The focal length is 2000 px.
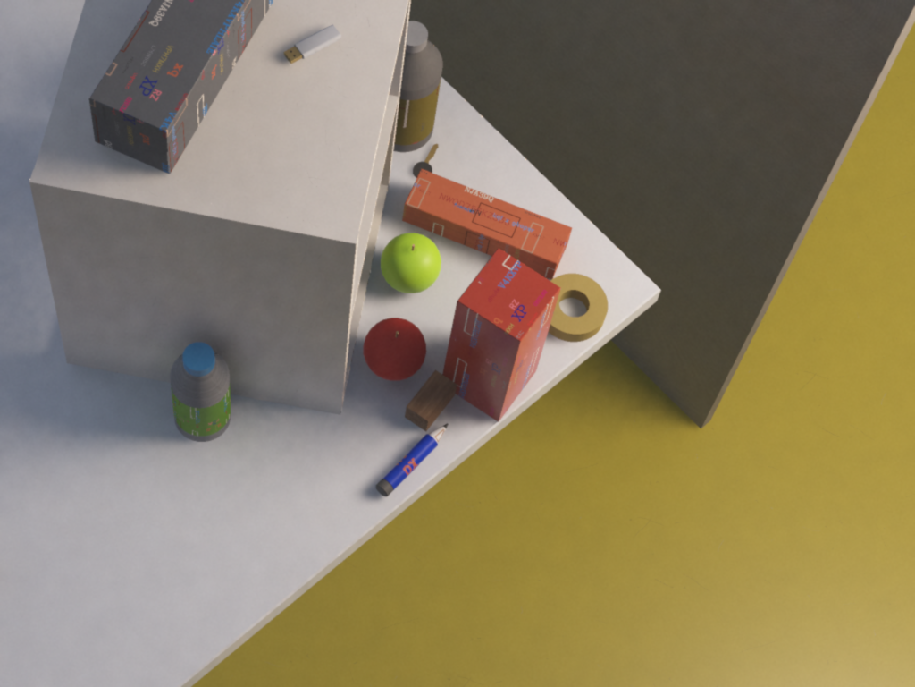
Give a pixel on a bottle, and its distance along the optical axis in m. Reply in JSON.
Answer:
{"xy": [200, 393], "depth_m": 1.903}

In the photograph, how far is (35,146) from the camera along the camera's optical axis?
2125mm

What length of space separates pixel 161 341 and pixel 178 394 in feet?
0.20

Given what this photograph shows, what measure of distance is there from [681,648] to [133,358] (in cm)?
108.6

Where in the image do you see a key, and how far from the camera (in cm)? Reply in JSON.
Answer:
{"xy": [426, 162], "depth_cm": 215.6}

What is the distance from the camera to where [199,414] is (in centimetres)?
193.5

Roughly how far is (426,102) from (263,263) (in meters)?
0.40

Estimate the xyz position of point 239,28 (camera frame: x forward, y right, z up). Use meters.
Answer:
(1.723, -0.188, 0.271)

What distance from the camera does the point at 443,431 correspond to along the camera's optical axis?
2014mm

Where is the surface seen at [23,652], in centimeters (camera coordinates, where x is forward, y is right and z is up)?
(188.9, -41.0, -29.2)

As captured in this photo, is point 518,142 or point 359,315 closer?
point 359,315

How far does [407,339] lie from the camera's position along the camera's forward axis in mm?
2002

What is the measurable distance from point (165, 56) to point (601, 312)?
0.60 m

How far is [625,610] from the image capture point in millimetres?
2783

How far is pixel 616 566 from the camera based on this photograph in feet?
9.22

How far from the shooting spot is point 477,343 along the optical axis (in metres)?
1.92

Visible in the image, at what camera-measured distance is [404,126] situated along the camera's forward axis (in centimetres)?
211.4

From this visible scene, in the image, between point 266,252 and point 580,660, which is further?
point 580,660

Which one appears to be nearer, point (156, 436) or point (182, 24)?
point (182, 24)
